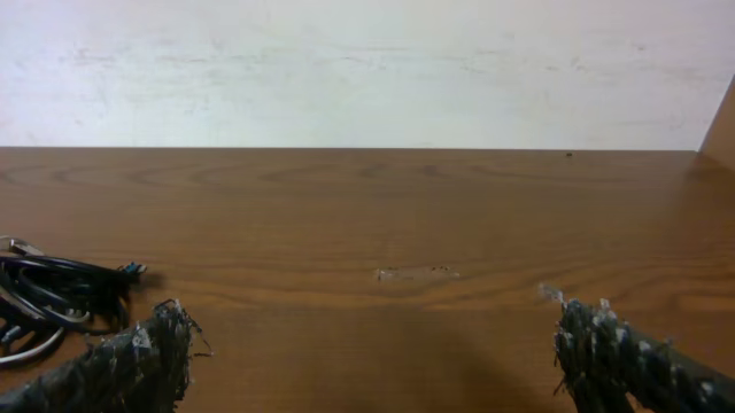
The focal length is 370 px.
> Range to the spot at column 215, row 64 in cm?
55.4
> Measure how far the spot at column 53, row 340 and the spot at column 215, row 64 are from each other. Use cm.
41.5
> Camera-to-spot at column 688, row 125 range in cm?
60.2
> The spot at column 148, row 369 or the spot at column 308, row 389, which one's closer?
spot at column 148, row 369
